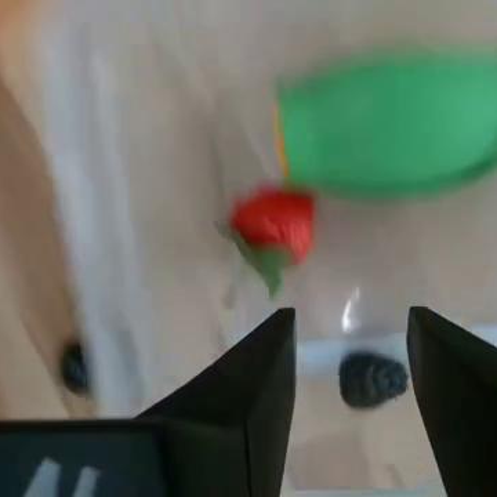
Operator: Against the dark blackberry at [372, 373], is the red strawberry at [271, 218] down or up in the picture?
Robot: Up
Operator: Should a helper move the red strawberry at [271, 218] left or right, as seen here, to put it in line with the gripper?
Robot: Right
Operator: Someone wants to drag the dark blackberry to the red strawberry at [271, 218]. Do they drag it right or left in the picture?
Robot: Left
